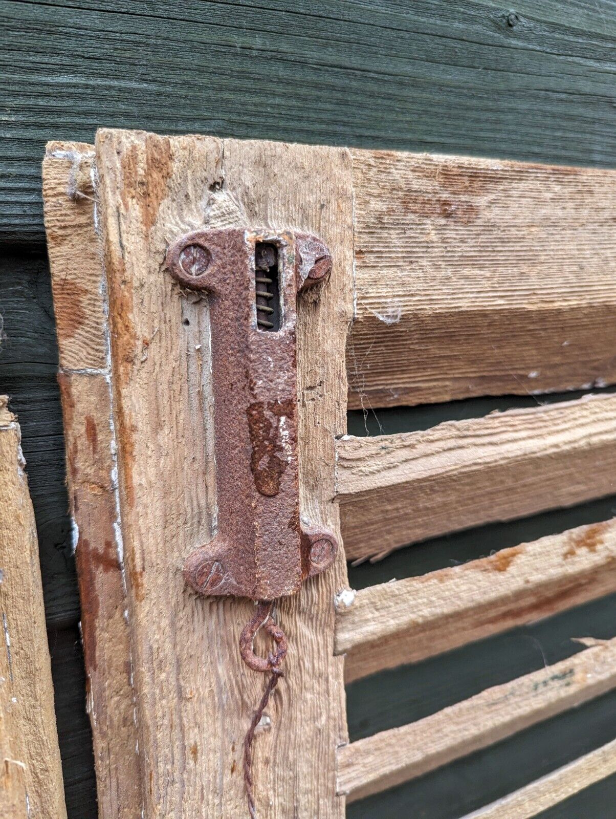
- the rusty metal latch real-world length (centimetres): 8.8
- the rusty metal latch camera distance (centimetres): 17.6
